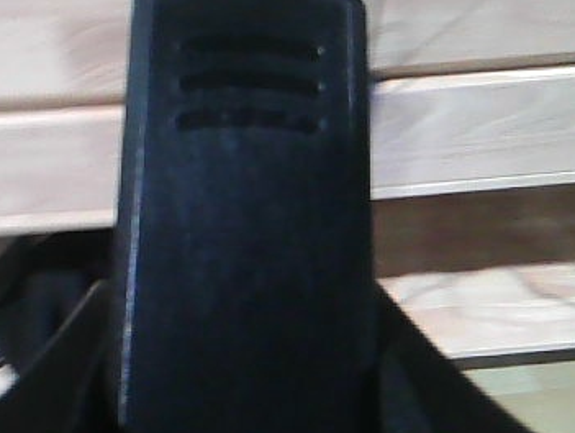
distance from camera to the surface at x=398, y=350 in millimeters? Digits only.
106
depth of the surface at x=15, y=253
I need it in millimeters. Digits only.
1063
Depth to the surface at x=135, y=135, please. I need it in millimeters. Digits only.
101
the camera and the surface at x=333, y=84 more than 150 mm apart? True or false?
False.
The surface at x=189, y=25 — depth in millimeters? Digits only.
102
Give the depth of the surface at x=543, y=271 relative to the camera. I need it in millimeters. Digits only.
1200
